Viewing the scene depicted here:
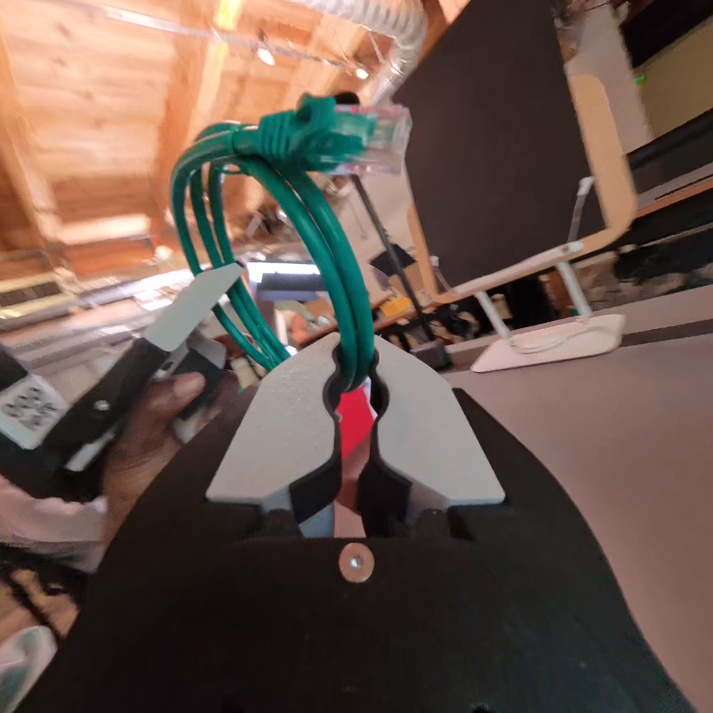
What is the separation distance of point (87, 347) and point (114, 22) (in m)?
4.38

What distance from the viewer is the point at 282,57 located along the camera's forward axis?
3002 mm

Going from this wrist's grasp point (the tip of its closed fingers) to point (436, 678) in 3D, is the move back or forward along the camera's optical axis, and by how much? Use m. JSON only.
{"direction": "back", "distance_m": 0.106}

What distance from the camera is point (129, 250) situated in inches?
177.09

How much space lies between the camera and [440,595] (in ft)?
0.15

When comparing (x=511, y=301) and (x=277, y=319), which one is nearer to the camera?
(x=277, y=319)

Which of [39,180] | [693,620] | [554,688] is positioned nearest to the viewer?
[554,688]

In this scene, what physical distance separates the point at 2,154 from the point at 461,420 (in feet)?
13.95

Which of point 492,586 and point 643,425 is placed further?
point 643,425

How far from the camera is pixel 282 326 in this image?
51.41 inches

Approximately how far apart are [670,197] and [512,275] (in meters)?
1.25

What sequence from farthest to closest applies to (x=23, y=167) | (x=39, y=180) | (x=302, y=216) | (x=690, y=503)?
(x=39, y=180) > (x=23, y=167) > (x=690, y=503) > (x=302, y=216)

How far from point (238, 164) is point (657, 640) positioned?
0.30 metres

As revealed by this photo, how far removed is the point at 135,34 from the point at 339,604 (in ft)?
11.96

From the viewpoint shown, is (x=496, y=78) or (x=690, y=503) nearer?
(x=690, y=503)

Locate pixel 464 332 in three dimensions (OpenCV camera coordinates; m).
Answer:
(1.005, -0.223, 2.786)

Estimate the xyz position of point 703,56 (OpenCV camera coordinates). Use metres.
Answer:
(4.812, -4.162, 4.152)

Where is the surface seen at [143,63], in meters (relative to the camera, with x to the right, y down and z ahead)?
(-1.729, -2.377, 2.428)

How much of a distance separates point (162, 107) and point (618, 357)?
4.07 m

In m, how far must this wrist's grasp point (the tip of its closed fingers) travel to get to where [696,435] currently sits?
0.32

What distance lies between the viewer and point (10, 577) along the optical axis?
1.04 meters

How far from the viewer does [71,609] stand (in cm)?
195.7

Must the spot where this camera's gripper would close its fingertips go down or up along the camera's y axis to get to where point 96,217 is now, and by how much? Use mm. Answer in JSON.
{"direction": "up", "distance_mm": 1749}

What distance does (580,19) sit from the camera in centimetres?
458.4

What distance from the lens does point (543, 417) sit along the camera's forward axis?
1.215ft

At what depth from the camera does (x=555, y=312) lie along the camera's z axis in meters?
1.99

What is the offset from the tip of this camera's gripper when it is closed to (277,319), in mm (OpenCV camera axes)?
(-341, -154, 1156)
